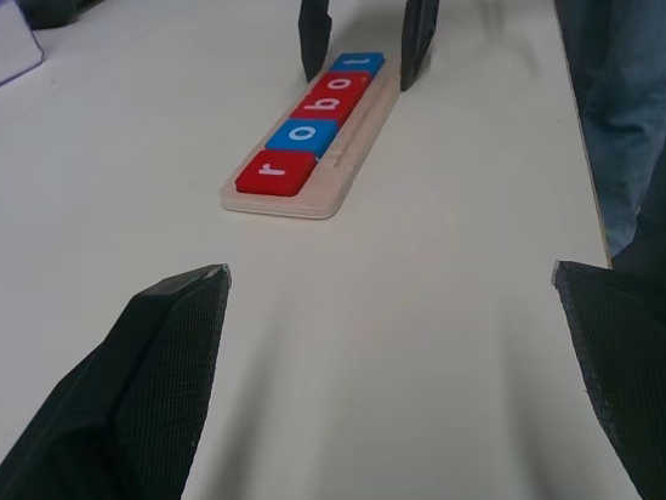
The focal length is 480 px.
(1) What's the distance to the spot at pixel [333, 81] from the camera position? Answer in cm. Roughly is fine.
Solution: 30 centimetres
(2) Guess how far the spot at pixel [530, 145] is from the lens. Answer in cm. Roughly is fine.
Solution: 24 centimetres
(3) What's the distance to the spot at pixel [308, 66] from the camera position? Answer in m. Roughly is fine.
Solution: 0.32 metres
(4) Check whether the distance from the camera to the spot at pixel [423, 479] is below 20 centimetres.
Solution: Yep
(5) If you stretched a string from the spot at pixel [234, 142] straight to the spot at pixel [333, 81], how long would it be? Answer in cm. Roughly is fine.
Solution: 8 centimetres
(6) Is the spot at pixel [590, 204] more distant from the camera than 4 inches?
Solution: Yep
